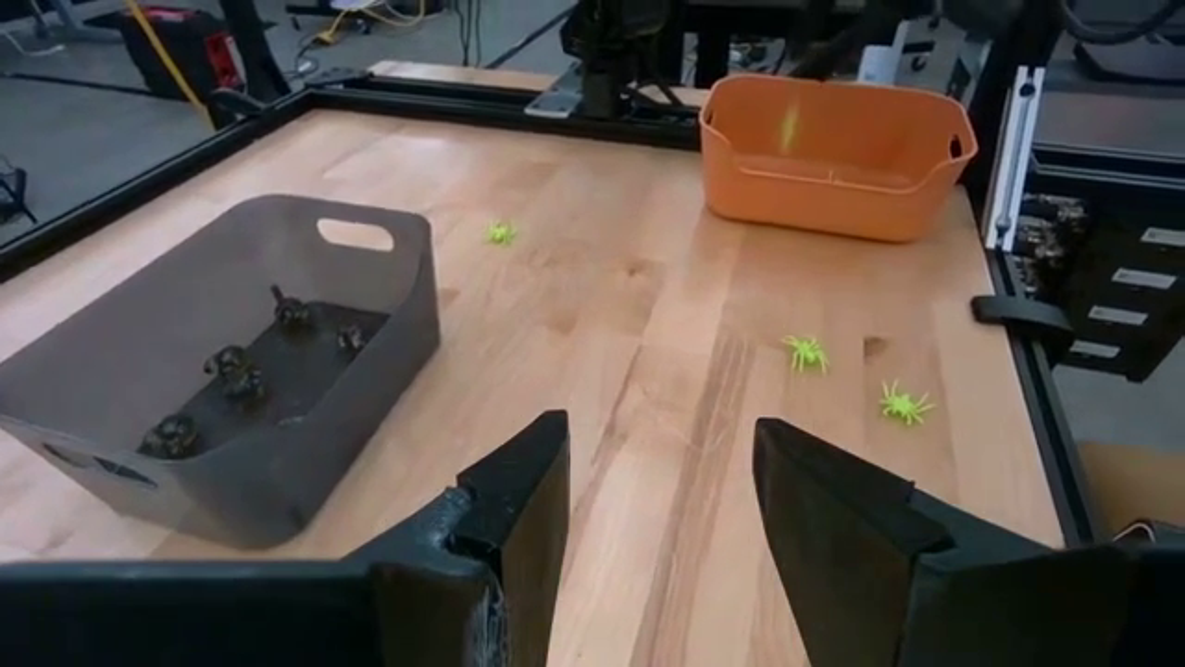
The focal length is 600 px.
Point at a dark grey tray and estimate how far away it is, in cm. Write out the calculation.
Location: (104, 377)
Edge pixels: (110, 504), (331, 202)
Apparent span = √((331 - 110)² + (504 - 202)²) = 374 px
Actual span ≈ 20.4 cm
Depth = focal length × actual span / apparent span = 600 × 20.4 / 374 = 32.7 cm
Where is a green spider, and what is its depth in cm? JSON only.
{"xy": [902, 408], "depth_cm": 34.8}
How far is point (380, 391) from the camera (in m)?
0.34
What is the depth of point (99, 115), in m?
3.16
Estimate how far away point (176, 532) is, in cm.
29.6
